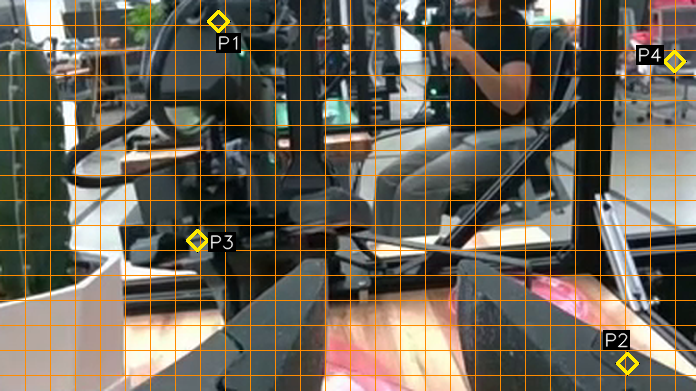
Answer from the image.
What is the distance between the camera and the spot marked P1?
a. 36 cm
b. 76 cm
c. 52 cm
a. 36 cm
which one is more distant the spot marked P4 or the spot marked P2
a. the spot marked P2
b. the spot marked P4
b. the spot marked P4
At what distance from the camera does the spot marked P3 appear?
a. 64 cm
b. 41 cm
b. 41 cm
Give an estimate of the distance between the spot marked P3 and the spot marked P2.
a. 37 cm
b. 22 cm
a. 37 cm
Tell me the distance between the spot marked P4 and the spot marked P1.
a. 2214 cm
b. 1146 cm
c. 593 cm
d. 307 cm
c. 593 cm
